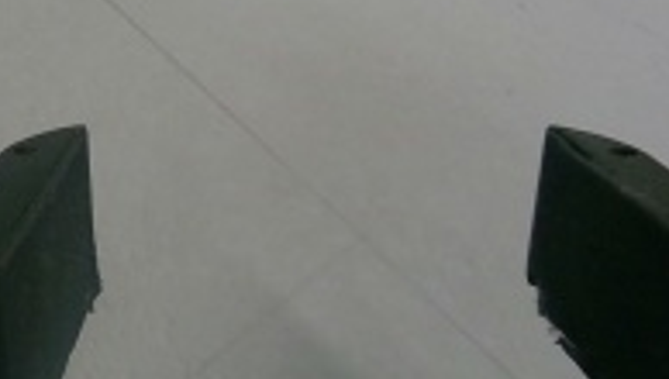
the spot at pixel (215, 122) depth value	18 cm
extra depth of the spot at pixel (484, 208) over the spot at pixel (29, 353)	11 cm
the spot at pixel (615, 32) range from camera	22 cm
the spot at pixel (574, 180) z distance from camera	9 cm
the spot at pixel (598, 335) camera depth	9 cm
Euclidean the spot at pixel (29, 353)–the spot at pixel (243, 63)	13 cm
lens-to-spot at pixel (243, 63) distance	19 cm
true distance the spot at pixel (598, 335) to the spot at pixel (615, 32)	15 cm
